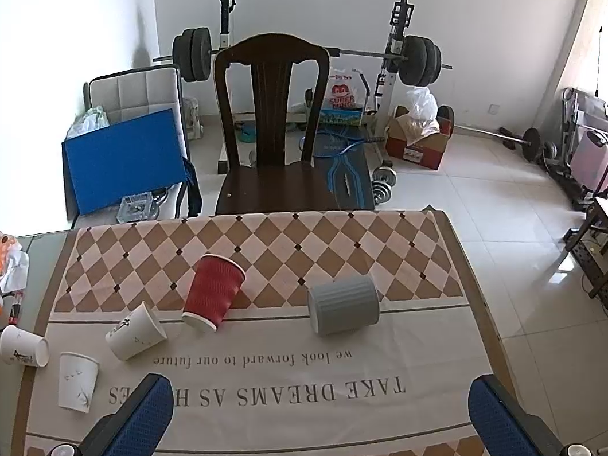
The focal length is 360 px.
Question: Do you know how wide the grey ribbed cup near (344, 303) is? A rough figure will do.
Answer: 112 millimeters

Question: Length of the red ribbed cup near (219, 277) (longest side)? A rough figure will do.
Answer: 124 millimeters

Question: Between the red ribbed cup near (219, 277) and the white printed cup near (76, 368), what's the distance? A rough figure will do.
Answer: 287 millimeters

